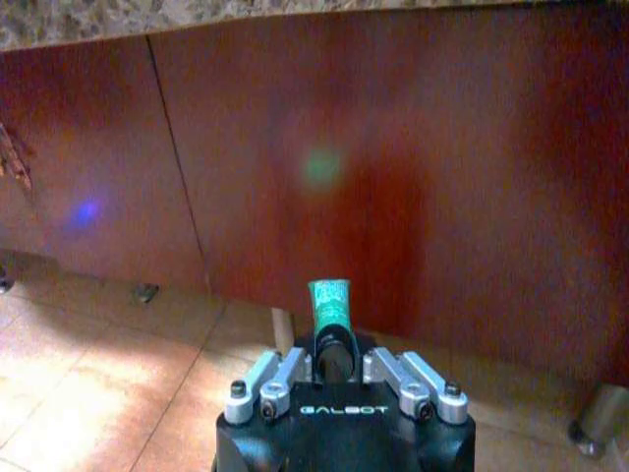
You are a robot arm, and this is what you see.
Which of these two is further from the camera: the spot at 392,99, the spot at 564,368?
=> spot at 564,368
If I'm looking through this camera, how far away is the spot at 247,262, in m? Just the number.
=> 0.577
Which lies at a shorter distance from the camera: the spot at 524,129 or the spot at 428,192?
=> spot at 524,129
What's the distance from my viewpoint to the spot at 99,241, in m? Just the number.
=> 0.686
